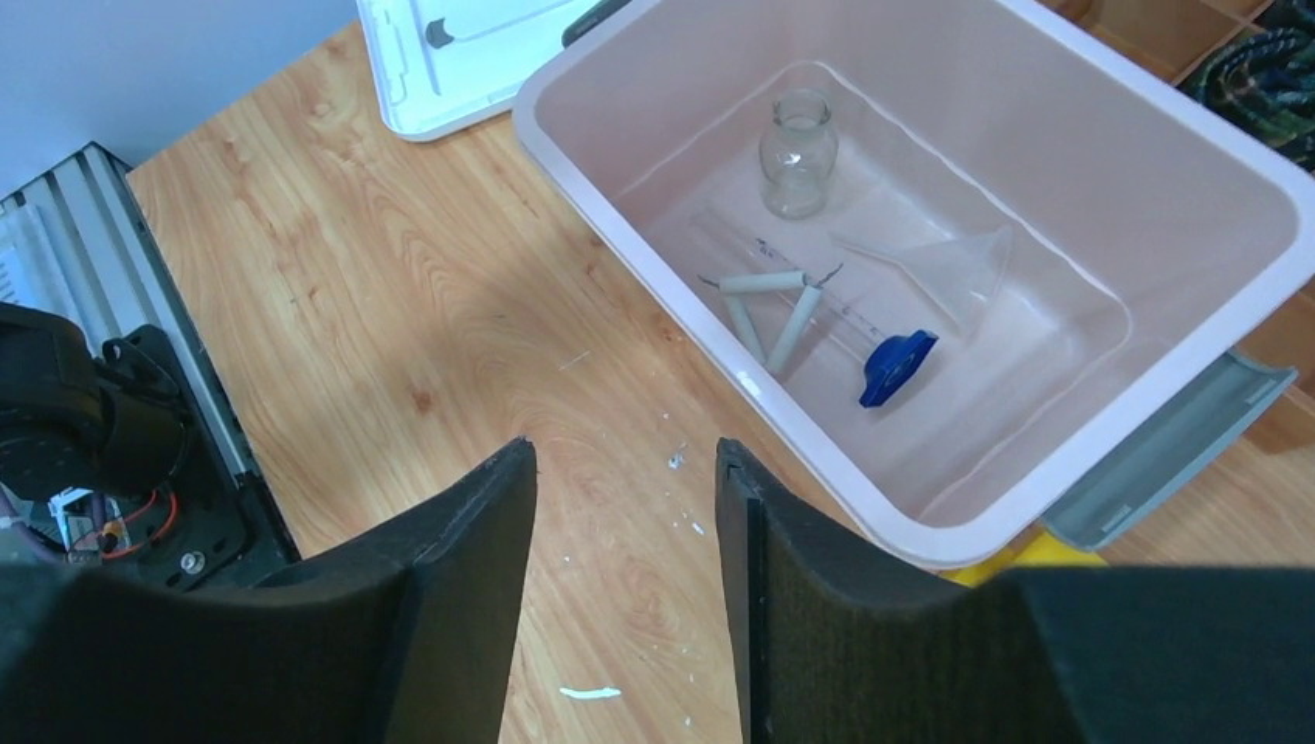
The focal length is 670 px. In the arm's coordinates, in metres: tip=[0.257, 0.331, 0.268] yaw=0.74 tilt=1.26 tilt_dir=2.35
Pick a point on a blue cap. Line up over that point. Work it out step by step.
Blue cap: at (897, 357)
Going straight down, the gripper lands at: (703, 569)
Error right in the picture ≈ 0.109 m
Error up in the picture ≈ 0.101 m
Picture right, in the arm's axes = (cos(yaw), sin(yaw)) = (cos(0.74), sin(0.74)) = (0.738, 0.674)
Picture up, in the arm's axes = (-sin(yaw), cos(yaw)) = (-0.674, 0.738)
Move = error right * picture right + error up * picture up = 0.109 * (0.738, 0.674) + 0.101 * (-0.674, 0.738) = (0.012, 0.148) m
New position = tip + move = (0.257, 0.331) + (0.012, 0.148) = (0.269, 0.479) m
Distance to move = sqrt(0.012^2 + 0.148^2) = 0.148 m
Lined up before moving (within 0.02 m)? 0.148 >= 0.02, so no
